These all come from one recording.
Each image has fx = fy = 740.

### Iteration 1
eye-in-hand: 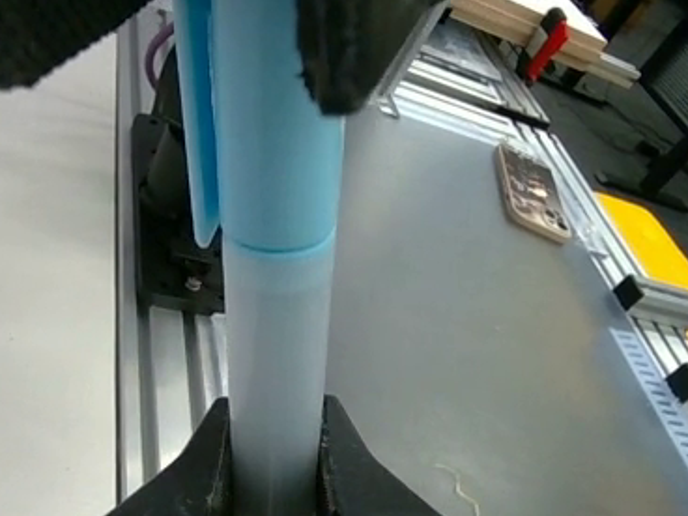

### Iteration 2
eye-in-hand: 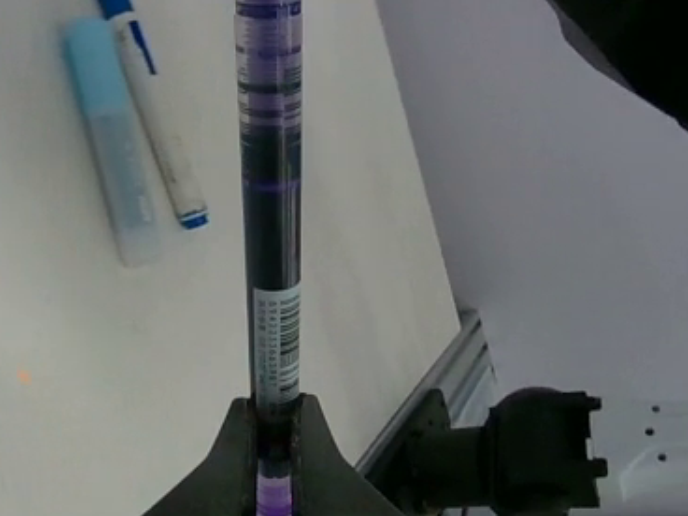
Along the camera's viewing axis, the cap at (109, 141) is 13 inches out.
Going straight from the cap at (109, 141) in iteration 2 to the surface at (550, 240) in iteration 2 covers 23 inches.
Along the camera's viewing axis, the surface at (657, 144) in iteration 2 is 30 inches out.
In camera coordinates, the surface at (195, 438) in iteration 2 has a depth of 14 inches.
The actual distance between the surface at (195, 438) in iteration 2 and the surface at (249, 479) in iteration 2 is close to 11 inches.
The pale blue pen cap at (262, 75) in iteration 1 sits 3 inches from the camera.
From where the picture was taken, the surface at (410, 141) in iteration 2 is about 31 inches away.
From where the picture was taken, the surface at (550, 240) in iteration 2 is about 32 inches away.
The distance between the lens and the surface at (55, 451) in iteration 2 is 11 inches.
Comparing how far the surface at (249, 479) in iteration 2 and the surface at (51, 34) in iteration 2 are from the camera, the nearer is the surface at (249, 479) in iteration 2.
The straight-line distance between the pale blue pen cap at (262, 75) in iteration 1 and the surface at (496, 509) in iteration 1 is 18 inches.
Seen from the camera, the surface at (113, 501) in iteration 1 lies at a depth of 14 inches.
